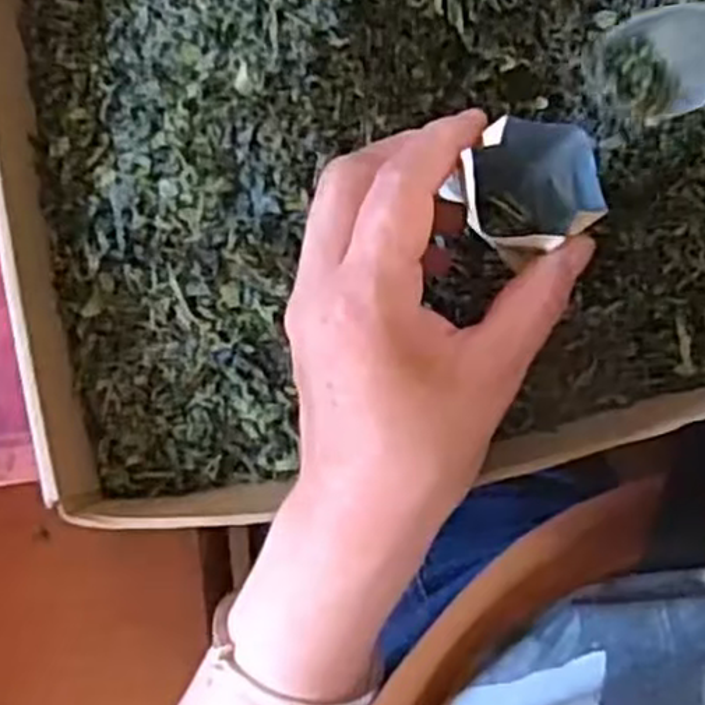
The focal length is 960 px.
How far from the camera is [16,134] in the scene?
0.392 meters

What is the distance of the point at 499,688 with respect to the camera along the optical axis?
1.131 feet

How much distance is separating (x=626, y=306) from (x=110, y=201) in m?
0.212

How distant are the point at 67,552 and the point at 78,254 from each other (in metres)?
0.274

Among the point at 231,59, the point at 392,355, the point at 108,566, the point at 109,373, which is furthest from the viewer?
the point at 108,566

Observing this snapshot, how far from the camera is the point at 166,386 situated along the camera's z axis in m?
0.394

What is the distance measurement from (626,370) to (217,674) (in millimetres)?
192

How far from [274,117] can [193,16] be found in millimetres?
53

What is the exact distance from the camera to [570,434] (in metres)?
0.368

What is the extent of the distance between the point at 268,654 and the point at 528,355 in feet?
0.426

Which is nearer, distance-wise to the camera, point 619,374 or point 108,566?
point 619,374

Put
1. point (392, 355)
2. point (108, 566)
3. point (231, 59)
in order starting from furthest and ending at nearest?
1. point (108, 566)
2. point (231, 59)
3. point (392, 355)

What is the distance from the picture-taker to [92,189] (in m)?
0.393

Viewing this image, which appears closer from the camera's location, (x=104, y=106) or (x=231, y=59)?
(x=231, y=59)

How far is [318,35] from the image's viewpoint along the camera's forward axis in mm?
347

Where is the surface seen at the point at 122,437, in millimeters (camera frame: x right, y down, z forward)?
(-91, 33, 397)

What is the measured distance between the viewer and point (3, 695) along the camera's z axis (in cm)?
61.6

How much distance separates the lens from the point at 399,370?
11.62 inches

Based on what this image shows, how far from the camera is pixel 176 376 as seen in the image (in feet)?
1.291

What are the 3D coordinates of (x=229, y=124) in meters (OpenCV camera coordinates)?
(-0.046, -0.087, 0.362)

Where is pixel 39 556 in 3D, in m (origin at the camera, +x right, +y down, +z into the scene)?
(-0.187, 0.122, 0.611)

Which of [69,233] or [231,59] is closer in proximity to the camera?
[231,59]

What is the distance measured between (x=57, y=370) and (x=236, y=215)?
9.3cm
